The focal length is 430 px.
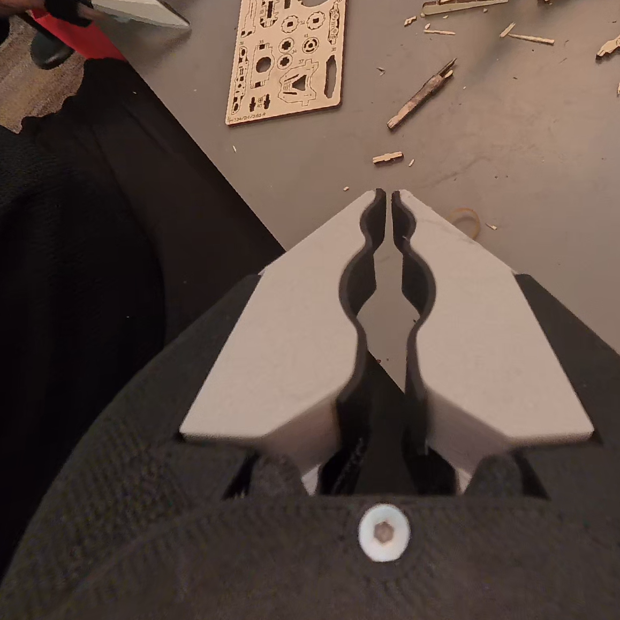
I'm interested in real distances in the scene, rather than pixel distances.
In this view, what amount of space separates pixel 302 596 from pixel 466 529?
0.019m

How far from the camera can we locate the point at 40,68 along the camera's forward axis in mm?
1775

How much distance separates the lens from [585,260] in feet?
0.606

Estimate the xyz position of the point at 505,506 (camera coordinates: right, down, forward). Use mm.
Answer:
(24, 23, 53)

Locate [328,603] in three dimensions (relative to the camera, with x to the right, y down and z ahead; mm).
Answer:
(3, 29, 50)

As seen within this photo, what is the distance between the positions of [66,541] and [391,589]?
0.040 m

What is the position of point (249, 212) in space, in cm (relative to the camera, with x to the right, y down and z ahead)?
(-3.7, -7.0, 29.8)

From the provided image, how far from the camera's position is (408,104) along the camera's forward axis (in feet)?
0.771

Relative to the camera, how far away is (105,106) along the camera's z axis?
39.0cm

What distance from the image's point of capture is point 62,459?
0.888ft

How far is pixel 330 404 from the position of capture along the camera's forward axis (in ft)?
0.237

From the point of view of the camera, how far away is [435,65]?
23.4 cm

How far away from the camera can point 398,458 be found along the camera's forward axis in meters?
0.223

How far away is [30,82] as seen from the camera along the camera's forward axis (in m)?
1.786
